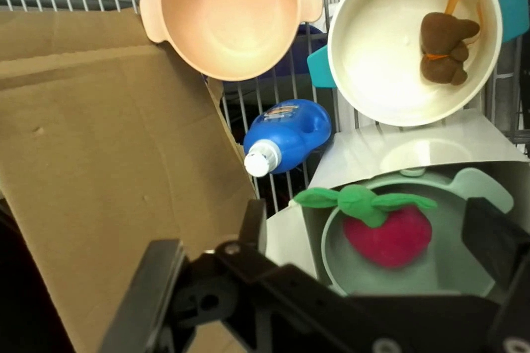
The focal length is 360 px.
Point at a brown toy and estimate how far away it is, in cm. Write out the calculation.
Position in the image: (446, 29)
Opposite edges: (420, 32), (466, 44)
Apparent size = √((466 − 420)² + (44 − 32)²) = 48 px
Physical size ≈ 3.8 cm
Depth = focal length × physical size ÷ apparent size = 360 × 3.8 ÷ 48 = 28.5 cm
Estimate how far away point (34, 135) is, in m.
0.225
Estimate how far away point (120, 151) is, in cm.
27.4
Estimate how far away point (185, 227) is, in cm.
32.7
